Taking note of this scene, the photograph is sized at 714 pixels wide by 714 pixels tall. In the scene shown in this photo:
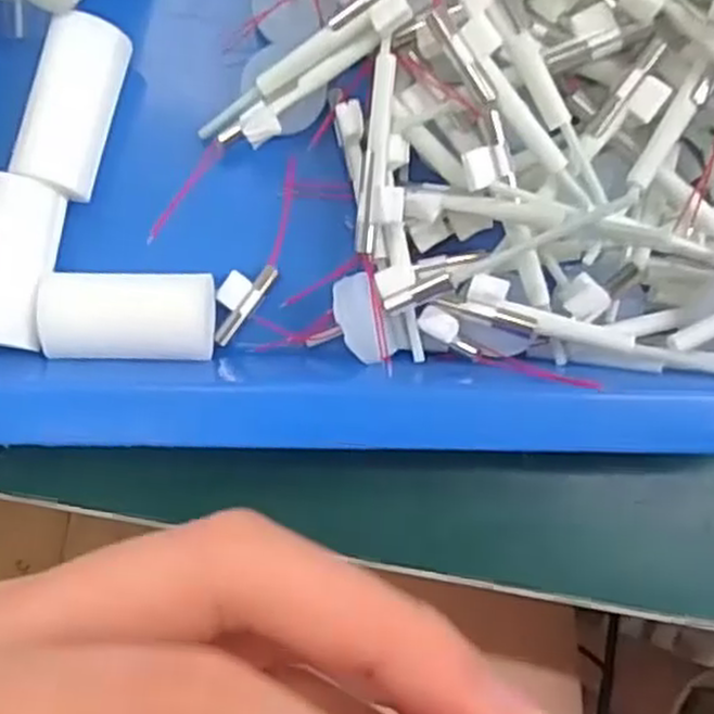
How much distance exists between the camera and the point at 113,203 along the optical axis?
0.673 feet

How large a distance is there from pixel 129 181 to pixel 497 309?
0.317ft

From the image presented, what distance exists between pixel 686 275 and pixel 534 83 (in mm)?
58

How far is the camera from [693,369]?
7.70 inches

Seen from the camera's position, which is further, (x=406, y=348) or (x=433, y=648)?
(x=406, y=348)

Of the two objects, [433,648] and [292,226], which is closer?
[433,648]

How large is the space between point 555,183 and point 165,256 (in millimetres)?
96

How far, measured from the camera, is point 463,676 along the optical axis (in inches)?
4.18

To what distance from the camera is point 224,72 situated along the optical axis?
21.1 cm

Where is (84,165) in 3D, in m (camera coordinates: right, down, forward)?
(-0.067, -0.046, 0.197)

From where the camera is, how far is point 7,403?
18.6 centimetres

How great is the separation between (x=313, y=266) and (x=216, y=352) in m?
0.033

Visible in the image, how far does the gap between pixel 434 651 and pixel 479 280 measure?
4.31 inches

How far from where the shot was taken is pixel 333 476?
20.4cm

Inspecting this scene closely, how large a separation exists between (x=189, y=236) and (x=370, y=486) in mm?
79

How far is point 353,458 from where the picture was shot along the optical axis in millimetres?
204

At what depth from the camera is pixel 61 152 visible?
0.194 metres

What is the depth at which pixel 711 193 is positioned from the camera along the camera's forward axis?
21.2cm

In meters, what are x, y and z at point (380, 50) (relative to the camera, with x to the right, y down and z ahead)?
(0.004, -0.070, 0.197)

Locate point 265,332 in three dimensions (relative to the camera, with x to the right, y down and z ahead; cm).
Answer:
(-2.4, -0.6, 20.6)
